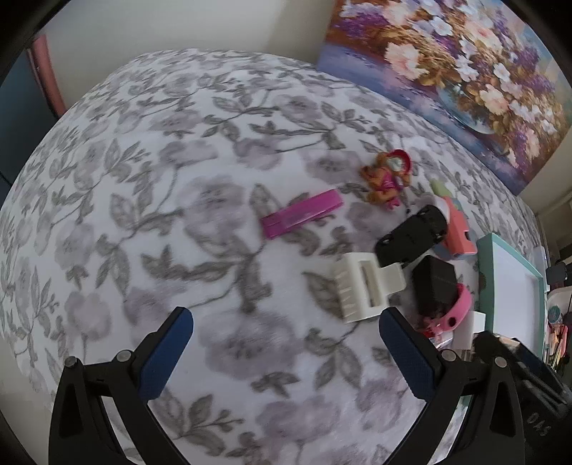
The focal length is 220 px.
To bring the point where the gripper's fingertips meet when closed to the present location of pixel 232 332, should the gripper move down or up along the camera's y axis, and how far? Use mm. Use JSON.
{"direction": "down", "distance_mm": 31}

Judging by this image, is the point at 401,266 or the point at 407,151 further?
the point at 407,151

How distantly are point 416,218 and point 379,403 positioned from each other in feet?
0.56

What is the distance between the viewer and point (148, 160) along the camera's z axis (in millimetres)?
199

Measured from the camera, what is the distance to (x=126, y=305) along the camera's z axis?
0.15 m

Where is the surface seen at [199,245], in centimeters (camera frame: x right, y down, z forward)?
(-7.2, 0.0, 17.5)

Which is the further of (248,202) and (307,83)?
(307,83)

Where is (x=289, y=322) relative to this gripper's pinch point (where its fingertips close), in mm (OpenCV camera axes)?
(4, 25, 33)

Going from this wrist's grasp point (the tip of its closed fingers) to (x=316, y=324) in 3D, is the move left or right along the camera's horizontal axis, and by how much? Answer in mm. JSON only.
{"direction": "right", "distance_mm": 25}

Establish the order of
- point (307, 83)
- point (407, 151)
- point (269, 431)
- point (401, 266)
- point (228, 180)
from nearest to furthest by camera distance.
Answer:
point (269, 431) < point (401, 266) < point (228, 180) < point (407, 151) < point (307, 83)

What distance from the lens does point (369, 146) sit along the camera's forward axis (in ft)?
0.82

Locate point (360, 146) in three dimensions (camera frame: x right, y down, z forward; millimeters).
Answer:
(96, -126, 248)

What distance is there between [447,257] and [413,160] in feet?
0.48

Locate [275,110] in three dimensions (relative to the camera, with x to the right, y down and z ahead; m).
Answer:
(-0.013, -0.180, 0.253)

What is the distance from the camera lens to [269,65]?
30.8cm

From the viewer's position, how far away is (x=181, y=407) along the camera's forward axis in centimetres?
12.5

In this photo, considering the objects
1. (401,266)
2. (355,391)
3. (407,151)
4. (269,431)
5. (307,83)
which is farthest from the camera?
(307,83)

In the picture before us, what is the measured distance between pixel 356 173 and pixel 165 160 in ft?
0.70

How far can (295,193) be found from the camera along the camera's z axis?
20.6 cm

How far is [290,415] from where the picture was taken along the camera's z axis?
0.14 metres

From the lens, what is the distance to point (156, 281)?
0.16 metres

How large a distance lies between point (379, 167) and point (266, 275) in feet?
0.59

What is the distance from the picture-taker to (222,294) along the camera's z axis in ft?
0.54

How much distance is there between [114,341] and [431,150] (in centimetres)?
48.1

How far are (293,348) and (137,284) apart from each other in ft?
0.46

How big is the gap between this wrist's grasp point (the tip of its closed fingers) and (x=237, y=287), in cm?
5.3

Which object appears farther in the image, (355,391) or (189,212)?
(189,212)
